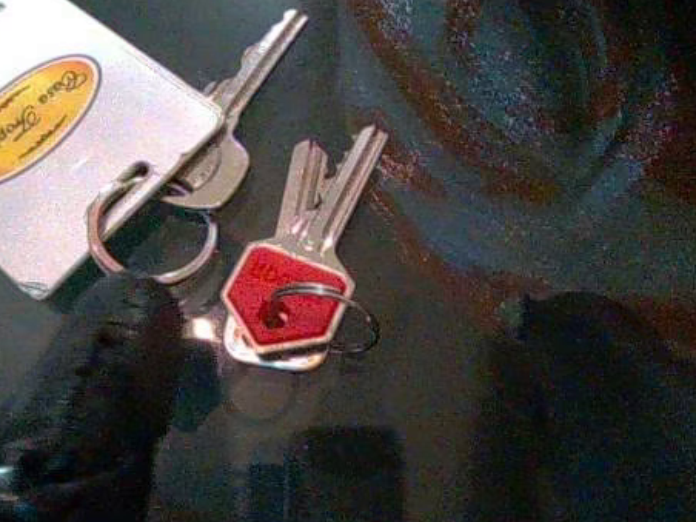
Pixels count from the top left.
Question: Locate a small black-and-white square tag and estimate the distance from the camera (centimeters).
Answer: Not in frame.

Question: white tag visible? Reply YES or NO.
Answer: YES.

